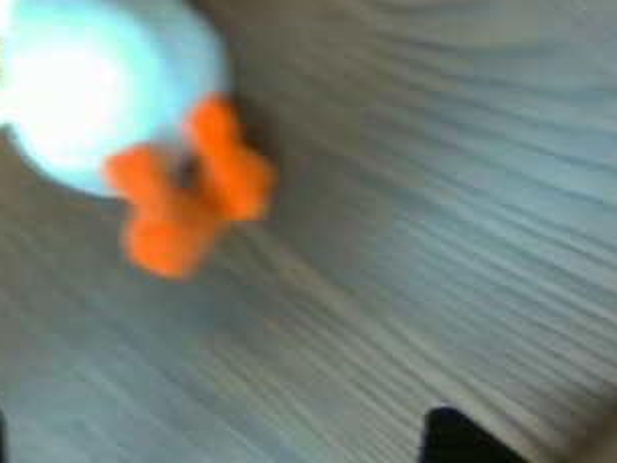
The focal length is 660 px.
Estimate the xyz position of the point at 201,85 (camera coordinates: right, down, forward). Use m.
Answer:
(-0.037, -0.050, 0.219)

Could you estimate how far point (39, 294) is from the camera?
281mm

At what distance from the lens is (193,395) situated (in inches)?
11.23

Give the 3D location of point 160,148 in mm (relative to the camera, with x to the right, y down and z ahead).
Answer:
(-49, -27, 211)

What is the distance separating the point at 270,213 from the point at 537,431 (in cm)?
13.8

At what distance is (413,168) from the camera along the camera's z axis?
26.6 centimetres

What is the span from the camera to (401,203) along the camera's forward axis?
0.881ft

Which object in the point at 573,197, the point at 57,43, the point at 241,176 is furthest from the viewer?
the point at 573,197

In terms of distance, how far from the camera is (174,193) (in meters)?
0.223

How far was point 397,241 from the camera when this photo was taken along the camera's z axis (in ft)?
0.889

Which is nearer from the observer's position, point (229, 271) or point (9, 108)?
point (9, 108)

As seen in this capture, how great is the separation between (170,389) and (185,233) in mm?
88

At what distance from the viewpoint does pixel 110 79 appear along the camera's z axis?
0.192 m

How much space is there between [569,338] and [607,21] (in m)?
0.122

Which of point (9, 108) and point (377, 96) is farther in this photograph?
point (377, 96)

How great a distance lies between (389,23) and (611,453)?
19.1cm

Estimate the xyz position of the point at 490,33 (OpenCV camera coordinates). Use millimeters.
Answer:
(68, -76, 257)

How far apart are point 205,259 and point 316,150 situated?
6.5 centimetres

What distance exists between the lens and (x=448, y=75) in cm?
26.0

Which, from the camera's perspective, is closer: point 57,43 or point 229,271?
point 57,43

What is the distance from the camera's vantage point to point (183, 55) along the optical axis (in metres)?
0.210

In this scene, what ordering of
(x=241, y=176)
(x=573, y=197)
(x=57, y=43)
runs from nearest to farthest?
(x=57, y=43) < (x=241, y=176) < (x=573, y=197)

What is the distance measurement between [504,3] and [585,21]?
3.0 cm
